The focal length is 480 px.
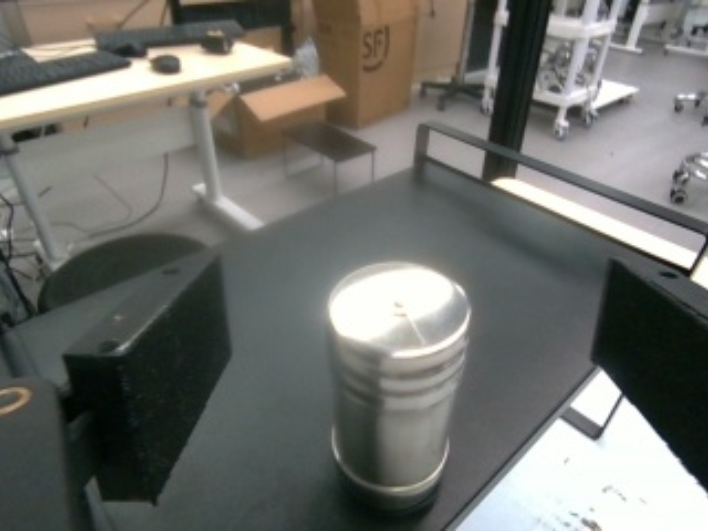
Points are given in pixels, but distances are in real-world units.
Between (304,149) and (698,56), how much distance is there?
3691 millimetres

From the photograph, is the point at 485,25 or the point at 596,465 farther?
the point at 485,25

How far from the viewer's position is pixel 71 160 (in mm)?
1471

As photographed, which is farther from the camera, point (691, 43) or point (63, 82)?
point (691, 43)

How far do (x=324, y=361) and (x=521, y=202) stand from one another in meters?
0.198

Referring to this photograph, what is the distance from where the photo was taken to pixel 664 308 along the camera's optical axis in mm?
80

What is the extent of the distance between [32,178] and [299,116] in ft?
3.998

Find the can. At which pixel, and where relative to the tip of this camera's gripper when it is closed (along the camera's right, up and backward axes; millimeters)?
[399, 383], offset (0, -23, -11)

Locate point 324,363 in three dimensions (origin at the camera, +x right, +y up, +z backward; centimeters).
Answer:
(-1.4, -4.5, -21.9)

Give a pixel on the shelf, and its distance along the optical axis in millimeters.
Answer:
(523, 233), 307 millimeters

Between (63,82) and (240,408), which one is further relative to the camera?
(63,82)

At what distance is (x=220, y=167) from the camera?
2.263m

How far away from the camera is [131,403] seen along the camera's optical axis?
67 mm

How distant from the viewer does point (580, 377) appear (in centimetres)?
21.3

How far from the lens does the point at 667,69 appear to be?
3624 mm

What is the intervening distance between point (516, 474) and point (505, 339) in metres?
0.155

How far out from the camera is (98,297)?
9.90 inches

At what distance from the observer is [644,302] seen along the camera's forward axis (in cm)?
8.5

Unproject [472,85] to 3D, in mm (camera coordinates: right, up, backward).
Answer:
(750, 1143, -3024)
